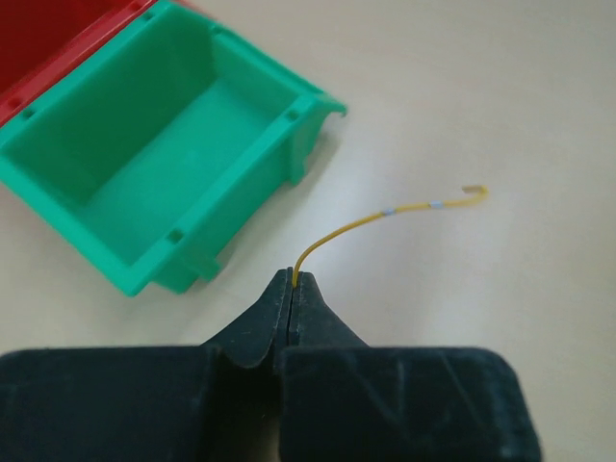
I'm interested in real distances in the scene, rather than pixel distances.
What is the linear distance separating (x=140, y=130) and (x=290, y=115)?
4.90 inches

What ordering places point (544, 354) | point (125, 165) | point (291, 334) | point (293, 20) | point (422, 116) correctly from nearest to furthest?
point (291, 334)
point (544, 354)
point (125, 165)
point (422, 116)
point (293, 20)

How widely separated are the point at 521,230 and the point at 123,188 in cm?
28.8

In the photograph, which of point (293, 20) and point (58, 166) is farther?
point (293, 20)

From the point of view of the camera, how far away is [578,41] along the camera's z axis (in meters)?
0.323

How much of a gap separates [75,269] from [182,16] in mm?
181

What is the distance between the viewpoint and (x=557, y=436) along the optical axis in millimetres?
229

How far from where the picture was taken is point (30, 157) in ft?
0.682

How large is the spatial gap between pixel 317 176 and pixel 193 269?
0.114 metres

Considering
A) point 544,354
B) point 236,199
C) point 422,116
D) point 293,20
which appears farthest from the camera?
point 293,20

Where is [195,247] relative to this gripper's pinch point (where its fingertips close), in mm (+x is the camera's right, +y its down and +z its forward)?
(-55, -10, 51)

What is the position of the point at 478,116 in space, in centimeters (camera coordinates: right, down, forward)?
(13.4, -9.5, 29.8)

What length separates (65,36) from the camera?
303 millimetres

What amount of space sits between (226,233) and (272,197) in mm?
47

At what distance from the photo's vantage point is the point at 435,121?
29.6cm

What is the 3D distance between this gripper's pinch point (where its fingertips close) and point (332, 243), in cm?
11.7

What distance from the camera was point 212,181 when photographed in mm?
273

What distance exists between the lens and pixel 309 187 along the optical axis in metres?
0.277

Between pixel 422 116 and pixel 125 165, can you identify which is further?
pixel 422 116

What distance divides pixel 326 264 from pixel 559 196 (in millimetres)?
182

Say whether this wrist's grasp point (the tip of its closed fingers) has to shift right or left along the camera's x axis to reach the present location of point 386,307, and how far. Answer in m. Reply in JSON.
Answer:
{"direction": "right", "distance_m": 0.056}

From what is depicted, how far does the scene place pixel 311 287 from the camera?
0.122 metres

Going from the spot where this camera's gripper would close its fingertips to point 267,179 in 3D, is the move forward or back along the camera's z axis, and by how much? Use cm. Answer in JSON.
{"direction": "forward", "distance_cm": 9.0}

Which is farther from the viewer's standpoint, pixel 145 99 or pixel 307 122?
pixel 145 99

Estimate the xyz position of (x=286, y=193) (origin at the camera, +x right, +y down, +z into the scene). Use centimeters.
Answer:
(-1.8, -3.1, 27.5)

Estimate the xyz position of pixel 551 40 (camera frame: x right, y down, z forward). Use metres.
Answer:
(0.208, -0.169, 0.323)

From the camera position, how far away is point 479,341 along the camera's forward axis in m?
0.245
